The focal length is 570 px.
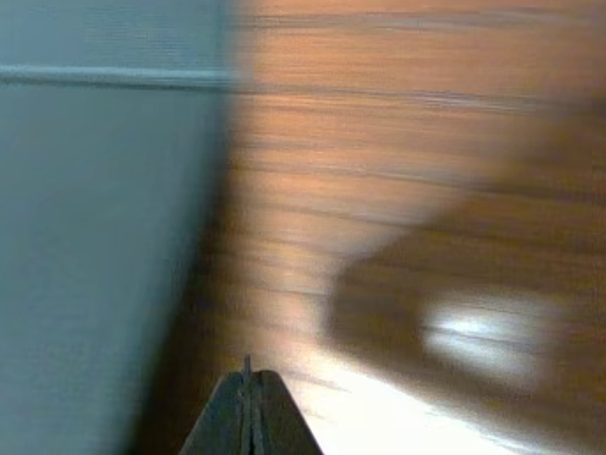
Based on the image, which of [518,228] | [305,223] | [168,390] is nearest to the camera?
[518,228]

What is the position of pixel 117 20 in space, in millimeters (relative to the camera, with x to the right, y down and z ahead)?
(-41, -46, 122)

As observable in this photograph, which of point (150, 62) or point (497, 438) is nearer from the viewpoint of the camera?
point (497, 438)

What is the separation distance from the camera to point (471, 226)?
91 millimetres

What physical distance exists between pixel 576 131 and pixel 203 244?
7.4cm

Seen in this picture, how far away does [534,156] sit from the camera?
8.4cm

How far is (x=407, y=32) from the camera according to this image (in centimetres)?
9.1

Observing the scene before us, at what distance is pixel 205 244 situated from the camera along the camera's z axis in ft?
0.402

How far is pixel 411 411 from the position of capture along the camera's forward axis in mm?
102

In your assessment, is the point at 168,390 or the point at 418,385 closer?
the point at 418,385

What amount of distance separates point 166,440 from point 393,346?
69 mm

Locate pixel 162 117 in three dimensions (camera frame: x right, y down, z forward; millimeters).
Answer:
(-29, -23, 116)

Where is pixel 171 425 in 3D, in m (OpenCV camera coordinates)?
(-0.032, 0.048, 0.137)

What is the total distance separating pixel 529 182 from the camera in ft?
0.280

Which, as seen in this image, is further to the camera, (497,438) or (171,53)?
(171,53)

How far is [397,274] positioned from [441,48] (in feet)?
0.122

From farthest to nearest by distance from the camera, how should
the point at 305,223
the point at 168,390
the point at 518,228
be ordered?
the point at 168,390 > the point at 305,223 > the point at 518,228

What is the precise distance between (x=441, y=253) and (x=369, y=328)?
0.020 meters

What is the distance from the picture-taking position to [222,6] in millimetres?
108

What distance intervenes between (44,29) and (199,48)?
1.99 inches

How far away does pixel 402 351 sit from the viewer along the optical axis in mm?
101

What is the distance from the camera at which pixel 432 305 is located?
0.317 feet

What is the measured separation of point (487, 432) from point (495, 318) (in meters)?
0.019
